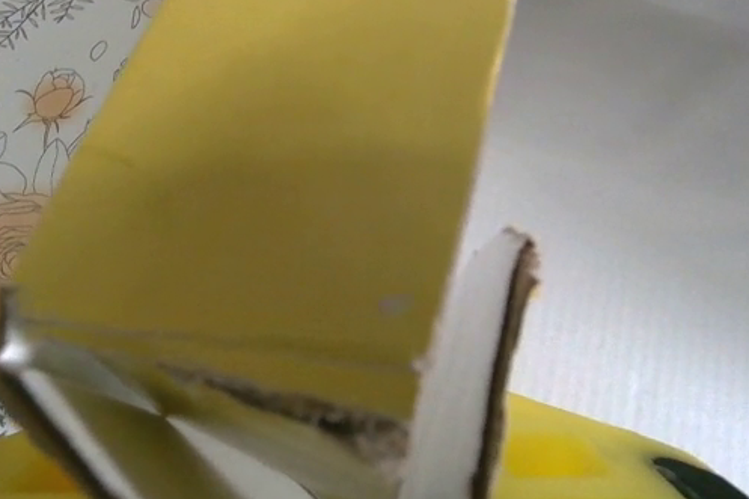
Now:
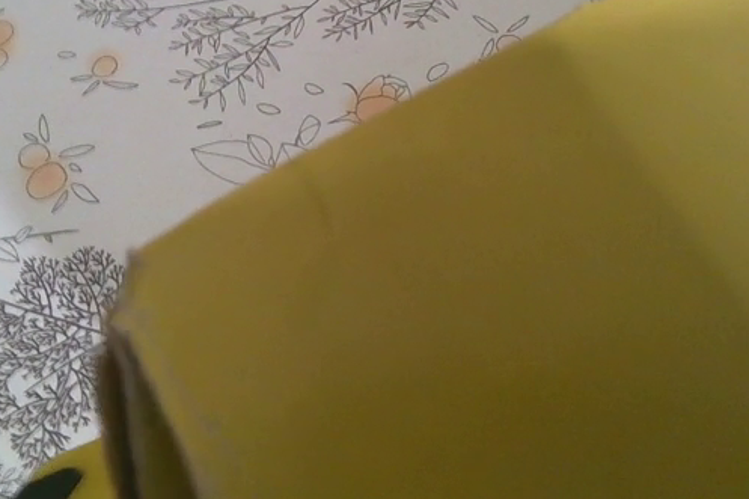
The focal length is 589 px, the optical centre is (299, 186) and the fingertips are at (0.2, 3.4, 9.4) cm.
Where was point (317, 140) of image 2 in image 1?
[9, 148]
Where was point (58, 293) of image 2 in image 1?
out of view
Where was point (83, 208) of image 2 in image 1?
out of view
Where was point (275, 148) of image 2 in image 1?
out of view
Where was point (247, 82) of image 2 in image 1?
out of view
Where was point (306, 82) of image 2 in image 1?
out of view
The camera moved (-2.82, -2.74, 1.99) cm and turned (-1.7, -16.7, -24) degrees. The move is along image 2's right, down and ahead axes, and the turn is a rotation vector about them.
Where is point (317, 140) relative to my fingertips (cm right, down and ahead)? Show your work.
Same point in image 1: (9, 148)
Lens distortion: small
With the camera's turn undone = (9, 148) rotated by (1.7, 16.7, 24) degrees = (234, 63)
Disparity in x = 234 - 317 = -83 px
Pixels from centre = 234 - 299 = -65 px
Depth = (focal length * move right - pixels from centre * move ahead) / disparity = (589 * (-2.82) - (-65) * 1.99) / (-83) = (-1660.98 - (-129.35)) / (-83) = -1531.63 / (-83) = 18.5 cm
Right of the camera = (x - centre x) * depth / focal length = (317 - 299) * 18.5 / 589 = 0.6 cm
Down from the camera = (y - centre y) * depth / focal length = (140 - 186) * 18.5 / 589 = -1.4 cm
Offset = (right, down, depth) - fingertips = (0.6, -1.4, 18.5) - (0.2, 3.4, 9.4) = (0.4, -4.8, 9.1) cm
Would closing now pinch that exact spot? no
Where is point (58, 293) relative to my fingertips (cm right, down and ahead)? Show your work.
Same point in image 1: out of view, so can't triangulate
Estimated depth ~ 16.6 cm
Right of the camera = (x - centre x) * depth / focal length = (58 - 299) * 16.6 / 589 = -6.8 cm
Down from the camera = (y - centre y) * depth / focal length = (293 - 186) * 16.6 / 589 = 3.0 cm
Offset = (right, down, depth) - fingertips = (-6.8, 3.0, 16.6) - (0.2, 3.4, 9.4) = (-7.0, -0.4, 7.2) cm
Would closing now pinch that exact spot? no
